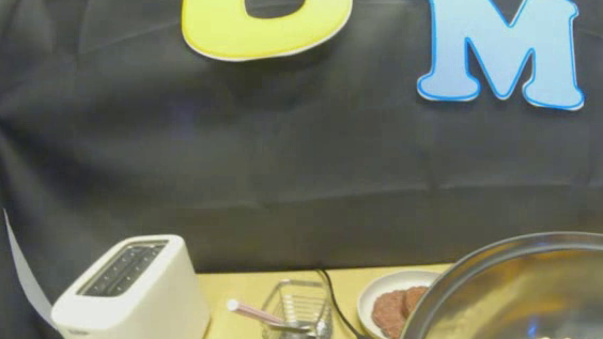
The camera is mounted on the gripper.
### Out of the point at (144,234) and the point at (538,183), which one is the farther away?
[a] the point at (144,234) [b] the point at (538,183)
a

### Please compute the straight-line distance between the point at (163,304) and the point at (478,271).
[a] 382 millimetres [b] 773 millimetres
a

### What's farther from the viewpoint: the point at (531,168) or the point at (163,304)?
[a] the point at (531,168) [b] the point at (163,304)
a

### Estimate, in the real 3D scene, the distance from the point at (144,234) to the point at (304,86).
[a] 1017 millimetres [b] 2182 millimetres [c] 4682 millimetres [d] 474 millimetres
d

